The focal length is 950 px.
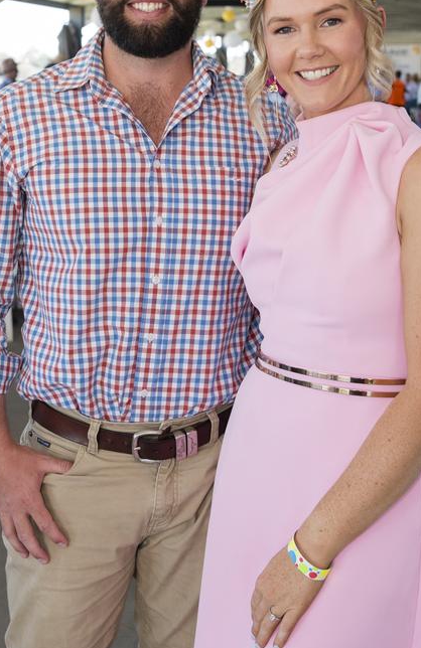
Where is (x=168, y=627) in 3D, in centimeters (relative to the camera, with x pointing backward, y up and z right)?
(-173, -55, -8)

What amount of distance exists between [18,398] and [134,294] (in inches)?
142

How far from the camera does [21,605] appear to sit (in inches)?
64.3

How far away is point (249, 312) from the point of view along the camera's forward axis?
170cm

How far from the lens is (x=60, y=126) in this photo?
1.53 m

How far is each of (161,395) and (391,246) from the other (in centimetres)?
53

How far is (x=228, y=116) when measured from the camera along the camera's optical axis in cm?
163

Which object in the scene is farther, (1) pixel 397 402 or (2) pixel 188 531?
(2) pixel 188 531

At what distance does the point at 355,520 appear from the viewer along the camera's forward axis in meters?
1.22

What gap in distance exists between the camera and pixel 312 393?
1.31 metres

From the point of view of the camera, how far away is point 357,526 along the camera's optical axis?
1225 millimetres

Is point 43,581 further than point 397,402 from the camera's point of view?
Yes

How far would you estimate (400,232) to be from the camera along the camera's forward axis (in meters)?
1.22

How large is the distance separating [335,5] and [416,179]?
13.5 inches

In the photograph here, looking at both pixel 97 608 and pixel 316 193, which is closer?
pixel 316 193

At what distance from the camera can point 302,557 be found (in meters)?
1.25

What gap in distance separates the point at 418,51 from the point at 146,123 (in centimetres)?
3279

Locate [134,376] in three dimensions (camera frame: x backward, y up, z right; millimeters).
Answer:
(-1573, -87, -126)

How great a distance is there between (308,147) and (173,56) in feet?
1.08

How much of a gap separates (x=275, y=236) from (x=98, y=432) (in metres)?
0.47

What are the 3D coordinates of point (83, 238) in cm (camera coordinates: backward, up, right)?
(-153, 14, -20)
